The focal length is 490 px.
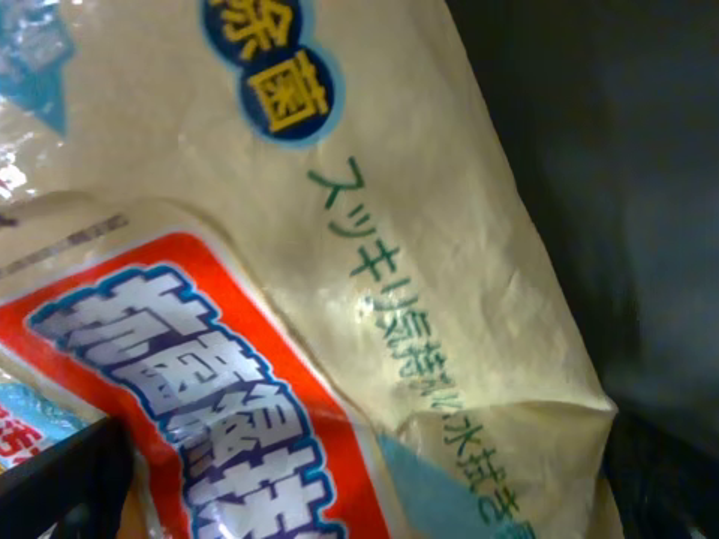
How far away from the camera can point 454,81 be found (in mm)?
76

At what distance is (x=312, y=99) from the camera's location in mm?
73

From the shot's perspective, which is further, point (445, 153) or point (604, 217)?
point (604, 217)

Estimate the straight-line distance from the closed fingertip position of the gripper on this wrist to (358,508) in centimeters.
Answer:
1.4

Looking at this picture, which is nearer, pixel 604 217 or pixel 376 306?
pixel 376 306

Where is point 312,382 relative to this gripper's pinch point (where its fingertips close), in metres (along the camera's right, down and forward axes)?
(-0.009, -0.015, -0.013)

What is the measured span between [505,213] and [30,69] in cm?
7.9

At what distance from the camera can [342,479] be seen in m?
0.083

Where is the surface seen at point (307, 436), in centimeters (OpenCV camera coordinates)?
(-0.9, 2.9, 8.3)

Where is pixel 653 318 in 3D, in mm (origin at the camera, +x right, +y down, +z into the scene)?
(64, 11, 104)

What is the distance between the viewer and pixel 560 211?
0.099m

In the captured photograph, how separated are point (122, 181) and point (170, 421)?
41 millimetres

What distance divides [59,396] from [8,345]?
12mm

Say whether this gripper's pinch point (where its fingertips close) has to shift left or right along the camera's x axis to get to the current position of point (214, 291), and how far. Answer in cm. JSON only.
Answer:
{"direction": "left", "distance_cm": 2.4}

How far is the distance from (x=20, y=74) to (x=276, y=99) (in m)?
0.041

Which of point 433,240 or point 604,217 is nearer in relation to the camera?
point 433,240

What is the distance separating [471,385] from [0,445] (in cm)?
8.9

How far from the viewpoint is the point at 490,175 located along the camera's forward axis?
0.258ft

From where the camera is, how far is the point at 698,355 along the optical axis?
0.105 meters

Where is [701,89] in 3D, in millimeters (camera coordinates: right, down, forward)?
(66, -35, 92)

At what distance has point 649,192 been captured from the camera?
97 mm

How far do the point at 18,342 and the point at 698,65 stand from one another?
0.134 m

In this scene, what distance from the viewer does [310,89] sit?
7.3 cm

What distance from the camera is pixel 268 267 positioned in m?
0.078
